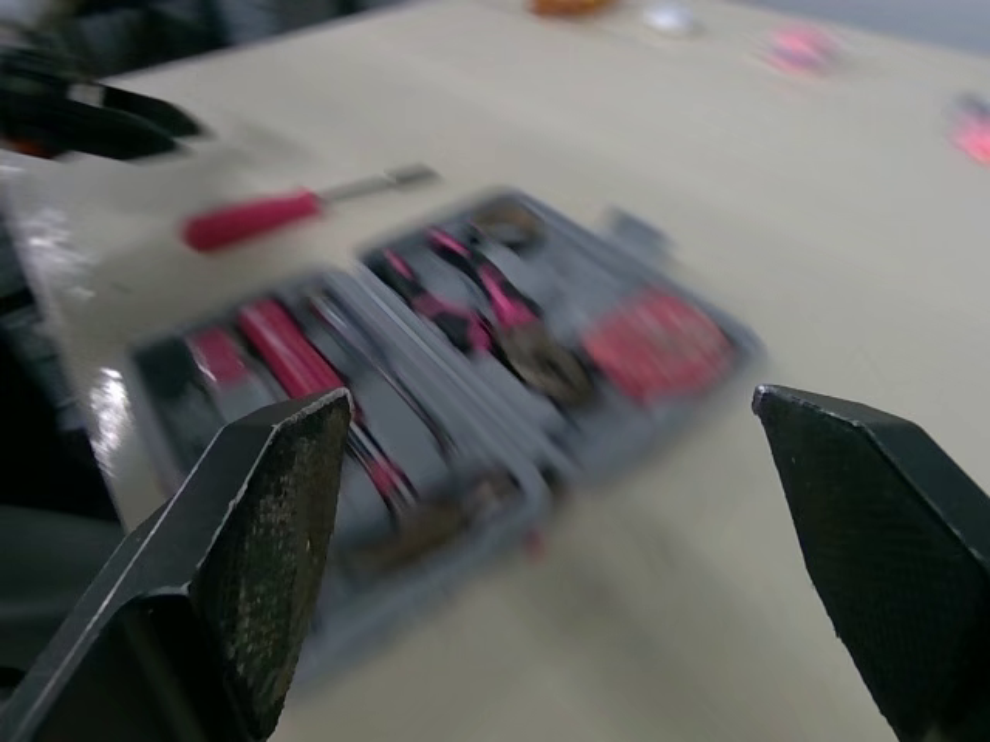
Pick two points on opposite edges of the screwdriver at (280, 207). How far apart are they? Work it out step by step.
True span ≈ 16.5 cm
Edge pixels: (184, 240), (408, 165)
Apparent span = √((408 − 184)² + (240 − 165)²) = 236 px
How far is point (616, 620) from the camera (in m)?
0.204
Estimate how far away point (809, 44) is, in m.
0.581
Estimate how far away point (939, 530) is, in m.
0.060
